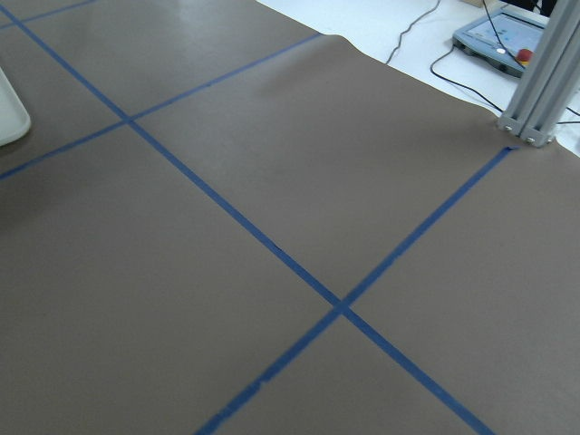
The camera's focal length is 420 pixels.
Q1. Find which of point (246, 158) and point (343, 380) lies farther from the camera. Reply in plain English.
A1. Point (246, 158) is deeper.

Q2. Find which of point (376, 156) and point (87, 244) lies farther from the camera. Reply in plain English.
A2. Point (376, 156) is deeper.

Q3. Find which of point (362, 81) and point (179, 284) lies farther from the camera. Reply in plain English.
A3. Point (362, 81) is deeper.

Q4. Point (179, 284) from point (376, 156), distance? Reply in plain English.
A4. I'd say 30.0cm.

